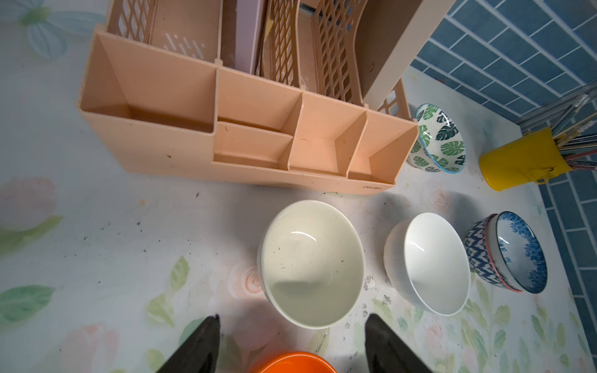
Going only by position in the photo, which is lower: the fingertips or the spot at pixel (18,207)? The fingertips
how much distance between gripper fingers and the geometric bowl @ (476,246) Roughly 15.2 inches
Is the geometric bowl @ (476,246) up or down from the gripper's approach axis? Down
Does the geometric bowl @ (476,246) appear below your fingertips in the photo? No
